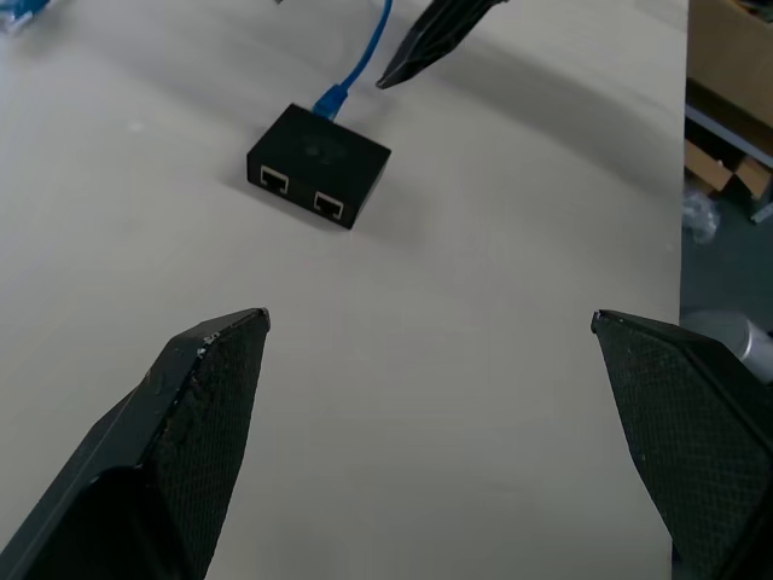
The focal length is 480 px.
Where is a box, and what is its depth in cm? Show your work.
Location: (320, 163)
Opposite edges: (261, 138), (371, 190)
Size in pixels = sqrt((371 - 261)**2 + (190 - 138)**2) = 122 px
True size ~ 5.1 cm
Depth = focal length * true size / size in pixels = 480 * 5.1 / 122 = 20.1 cm
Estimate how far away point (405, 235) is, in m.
0.209
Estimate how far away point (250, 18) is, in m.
0.251
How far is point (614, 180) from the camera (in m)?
0.275
